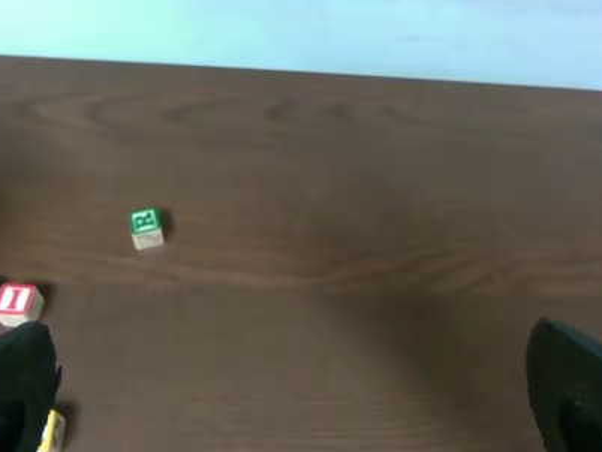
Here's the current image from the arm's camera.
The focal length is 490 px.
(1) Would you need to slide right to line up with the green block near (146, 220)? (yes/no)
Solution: No
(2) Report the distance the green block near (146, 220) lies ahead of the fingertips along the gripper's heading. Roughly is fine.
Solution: 15 inches
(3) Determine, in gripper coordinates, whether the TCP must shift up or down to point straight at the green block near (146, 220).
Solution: Down
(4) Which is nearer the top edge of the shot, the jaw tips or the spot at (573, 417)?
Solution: The jaw tips
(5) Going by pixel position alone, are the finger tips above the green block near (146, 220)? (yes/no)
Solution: No
